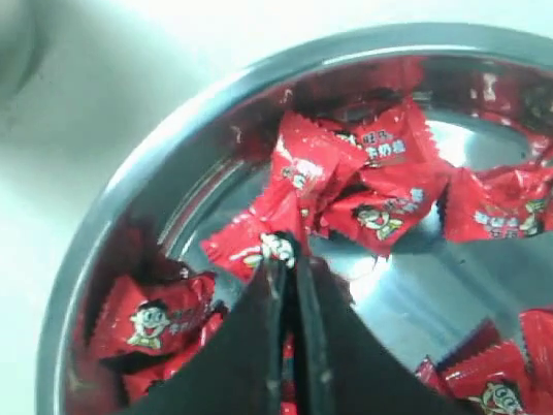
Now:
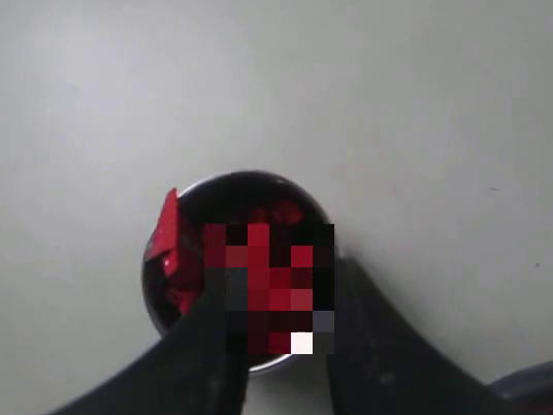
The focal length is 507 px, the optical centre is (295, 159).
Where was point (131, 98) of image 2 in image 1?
out of view
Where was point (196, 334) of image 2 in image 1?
on the gripper
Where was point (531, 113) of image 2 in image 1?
out of view
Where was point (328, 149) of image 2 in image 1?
out of view
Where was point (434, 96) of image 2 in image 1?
out of view
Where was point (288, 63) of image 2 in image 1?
out of view
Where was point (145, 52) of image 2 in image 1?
out of view
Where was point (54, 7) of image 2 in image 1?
out of view
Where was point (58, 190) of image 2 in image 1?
out of view
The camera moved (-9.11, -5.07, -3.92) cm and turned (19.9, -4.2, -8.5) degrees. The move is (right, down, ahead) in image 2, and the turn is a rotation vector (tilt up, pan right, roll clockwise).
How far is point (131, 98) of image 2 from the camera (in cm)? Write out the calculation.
Match in image 1: out of view, so can't triangulate
Depth by eye ≈ 27.8 cm
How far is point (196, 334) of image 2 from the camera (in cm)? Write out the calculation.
Match in image 1: it moves with the camera, so can't triangulate
Depth by eye ≈ 8.2 cm
